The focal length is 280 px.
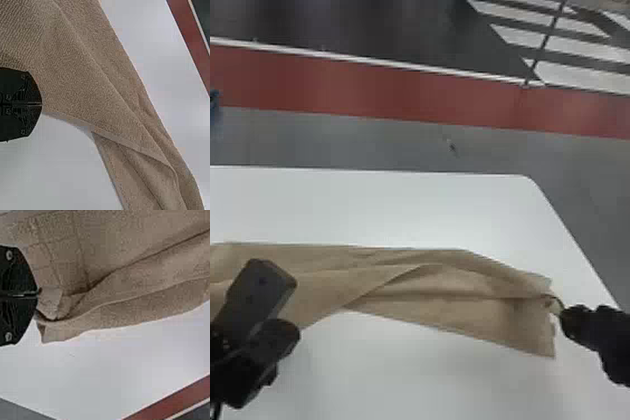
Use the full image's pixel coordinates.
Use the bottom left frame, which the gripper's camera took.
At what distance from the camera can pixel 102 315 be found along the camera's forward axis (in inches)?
13.23

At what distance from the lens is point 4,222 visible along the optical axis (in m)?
0.251

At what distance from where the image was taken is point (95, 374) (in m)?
0.462

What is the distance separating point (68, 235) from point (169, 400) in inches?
104.17

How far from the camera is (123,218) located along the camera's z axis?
266 mm

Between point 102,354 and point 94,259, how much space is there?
17.8 centimetres

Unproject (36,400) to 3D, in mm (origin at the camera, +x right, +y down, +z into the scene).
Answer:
(-110, 138, 478)

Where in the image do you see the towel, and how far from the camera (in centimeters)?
(162, 249), 30.1 centimeters

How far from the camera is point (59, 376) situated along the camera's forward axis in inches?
17.45

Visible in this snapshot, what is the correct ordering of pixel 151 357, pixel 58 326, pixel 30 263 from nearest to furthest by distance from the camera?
pixel 30 263 < pixel 58 326 < pixel 151 357

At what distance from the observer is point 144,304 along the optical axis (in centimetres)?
33.4

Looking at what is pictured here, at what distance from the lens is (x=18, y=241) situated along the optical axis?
0.267 metres

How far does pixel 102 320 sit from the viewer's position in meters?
0.339

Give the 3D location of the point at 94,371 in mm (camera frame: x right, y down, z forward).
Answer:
(-15, 90, 457)

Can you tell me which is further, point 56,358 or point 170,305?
point 56,358

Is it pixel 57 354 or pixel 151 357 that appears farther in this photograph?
pixel 151 357

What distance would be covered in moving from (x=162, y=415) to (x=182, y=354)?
8.692ft

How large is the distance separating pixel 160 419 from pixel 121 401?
2651 millimetres
